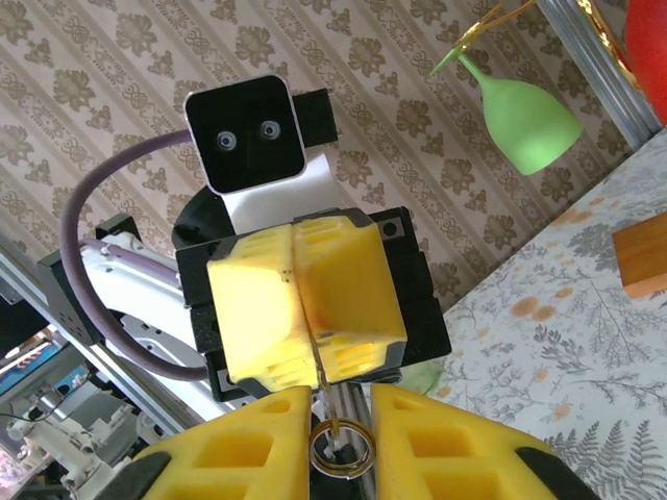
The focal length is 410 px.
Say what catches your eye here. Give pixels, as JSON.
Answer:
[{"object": "padlock", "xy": [341, 452]}, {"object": "key", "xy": [324, 401]}]

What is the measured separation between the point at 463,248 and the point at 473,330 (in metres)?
0.22

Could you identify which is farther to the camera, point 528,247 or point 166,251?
point 166,251

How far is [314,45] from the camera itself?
709 mm

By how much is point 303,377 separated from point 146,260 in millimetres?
289

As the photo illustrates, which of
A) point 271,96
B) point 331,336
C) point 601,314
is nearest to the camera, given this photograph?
point 331,336

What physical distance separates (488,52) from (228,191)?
72.6cm

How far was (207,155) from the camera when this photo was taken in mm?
163

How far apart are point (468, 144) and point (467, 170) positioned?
48 mm

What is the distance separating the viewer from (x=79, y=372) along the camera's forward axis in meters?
0.95

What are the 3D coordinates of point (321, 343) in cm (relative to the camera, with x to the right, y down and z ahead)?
(-0.4, 2.2, 9.5)

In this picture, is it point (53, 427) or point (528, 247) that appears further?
point (53, 427)

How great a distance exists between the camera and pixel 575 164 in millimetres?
773

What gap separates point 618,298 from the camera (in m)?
0.45

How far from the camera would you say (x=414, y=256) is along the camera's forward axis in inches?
6.85

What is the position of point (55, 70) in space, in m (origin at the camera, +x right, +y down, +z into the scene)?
(-0.485, -0.310, 0.695)

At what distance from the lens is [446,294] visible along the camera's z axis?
78.9 cm

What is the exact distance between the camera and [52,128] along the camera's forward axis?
0.71m
